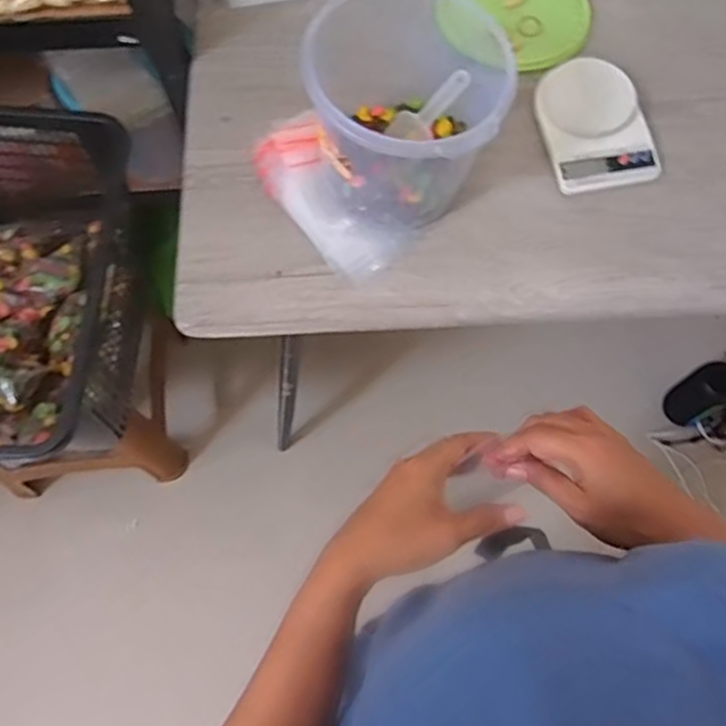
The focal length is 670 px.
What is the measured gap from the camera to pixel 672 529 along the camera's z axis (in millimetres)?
416

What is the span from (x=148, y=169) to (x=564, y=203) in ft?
2.058

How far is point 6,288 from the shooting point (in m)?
0.947

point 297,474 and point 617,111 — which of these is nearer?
point 617,111

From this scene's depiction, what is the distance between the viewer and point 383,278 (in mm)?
784

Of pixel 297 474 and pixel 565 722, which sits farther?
pixel 297 474

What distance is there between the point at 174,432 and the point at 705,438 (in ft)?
3.772

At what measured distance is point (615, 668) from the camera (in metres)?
0.251

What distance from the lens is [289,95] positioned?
82.9 cm

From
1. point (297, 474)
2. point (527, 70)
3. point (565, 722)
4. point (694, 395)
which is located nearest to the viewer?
point (565, 722)

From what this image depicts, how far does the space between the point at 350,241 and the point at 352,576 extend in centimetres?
48.6

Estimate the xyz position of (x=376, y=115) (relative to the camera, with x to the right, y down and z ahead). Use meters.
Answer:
(0.018, -0.311, 0.839)

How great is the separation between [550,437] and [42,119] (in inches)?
29.64

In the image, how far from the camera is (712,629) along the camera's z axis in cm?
26.1

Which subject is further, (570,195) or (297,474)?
(297,474)

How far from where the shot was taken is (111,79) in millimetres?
974

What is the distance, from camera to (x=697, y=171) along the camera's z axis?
0.830 m

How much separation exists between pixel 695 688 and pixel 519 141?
74.0 cm

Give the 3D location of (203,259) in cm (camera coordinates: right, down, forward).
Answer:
(-18.2, -12.0, 78.5)

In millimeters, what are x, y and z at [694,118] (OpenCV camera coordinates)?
(434, -320, 849)

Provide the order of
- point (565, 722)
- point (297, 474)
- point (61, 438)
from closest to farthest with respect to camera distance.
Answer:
point (565, 722), point (61, 438), point (297, 474)

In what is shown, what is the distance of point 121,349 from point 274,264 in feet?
0.886

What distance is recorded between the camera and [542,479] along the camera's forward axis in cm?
46.3
